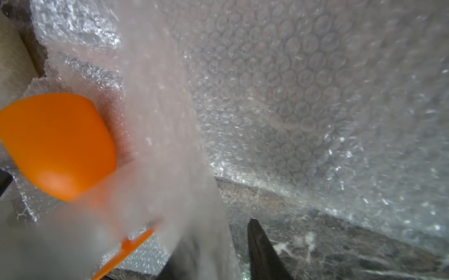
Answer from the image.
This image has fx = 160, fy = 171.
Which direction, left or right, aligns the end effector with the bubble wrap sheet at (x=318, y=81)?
The bubble wrap sheet at (x=318, y=81)? right.
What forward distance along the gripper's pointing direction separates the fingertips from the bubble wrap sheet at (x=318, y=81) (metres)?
About 0.040 metres along the axis.
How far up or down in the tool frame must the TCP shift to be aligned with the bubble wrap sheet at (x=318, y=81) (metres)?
It's 0.074 metres up.
